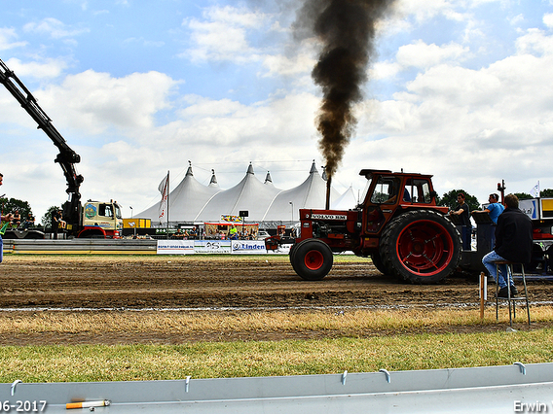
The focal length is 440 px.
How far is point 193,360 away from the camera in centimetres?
343

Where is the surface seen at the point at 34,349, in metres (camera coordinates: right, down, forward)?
(-2.11, 1.24, 3.85)

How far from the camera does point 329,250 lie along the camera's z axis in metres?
9.33

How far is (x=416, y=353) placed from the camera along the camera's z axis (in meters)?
3.57

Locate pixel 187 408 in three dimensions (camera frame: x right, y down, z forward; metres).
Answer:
(-0.53, 1.20, 2.61)

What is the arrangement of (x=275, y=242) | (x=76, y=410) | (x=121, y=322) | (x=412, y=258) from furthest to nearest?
(x=275, y=242), (x=412, y=258), (x=121, y=322), (x=76, y=410)

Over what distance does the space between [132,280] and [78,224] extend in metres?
14.7

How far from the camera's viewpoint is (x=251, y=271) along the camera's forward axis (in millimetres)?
11936

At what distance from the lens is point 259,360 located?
11.2 ft

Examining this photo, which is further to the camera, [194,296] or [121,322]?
[194,296]

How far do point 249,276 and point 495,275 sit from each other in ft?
20.1

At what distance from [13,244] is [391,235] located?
1631cm

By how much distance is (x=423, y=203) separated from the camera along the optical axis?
929cm

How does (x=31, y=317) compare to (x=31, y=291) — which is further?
(x=31, y=291)

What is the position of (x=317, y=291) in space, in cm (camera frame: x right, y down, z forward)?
(74, 151, 786)

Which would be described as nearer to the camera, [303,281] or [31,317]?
[31,317]

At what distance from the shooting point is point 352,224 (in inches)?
386

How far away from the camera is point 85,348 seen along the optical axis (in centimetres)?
387

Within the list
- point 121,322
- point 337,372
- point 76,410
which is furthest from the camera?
point 121,322

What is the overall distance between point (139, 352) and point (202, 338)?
0.77 metres

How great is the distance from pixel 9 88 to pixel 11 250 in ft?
25.0

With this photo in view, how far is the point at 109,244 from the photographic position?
756 inches

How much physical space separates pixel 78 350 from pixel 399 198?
7.01 metres
